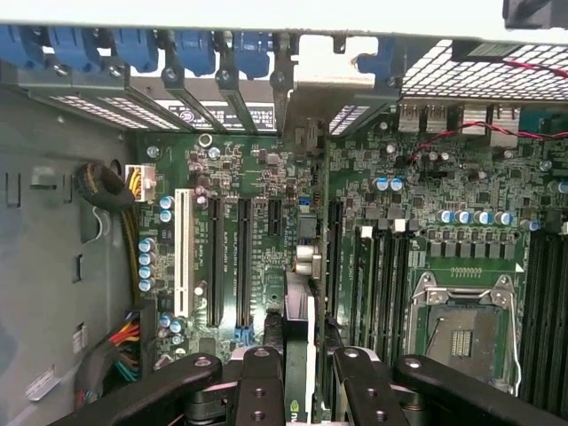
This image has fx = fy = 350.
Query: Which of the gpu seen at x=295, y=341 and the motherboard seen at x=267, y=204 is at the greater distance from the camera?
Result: the motherboard
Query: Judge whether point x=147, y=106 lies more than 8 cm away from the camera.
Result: yes
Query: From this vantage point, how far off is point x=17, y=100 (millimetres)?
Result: 139 mm
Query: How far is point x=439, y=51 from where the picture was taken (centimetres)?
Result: 13.5 cm
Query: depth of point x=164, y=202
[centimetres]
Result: 23.3 cm
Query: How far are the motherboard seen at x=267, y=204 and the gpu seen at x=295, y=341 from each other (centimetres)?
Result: 12.8 cm
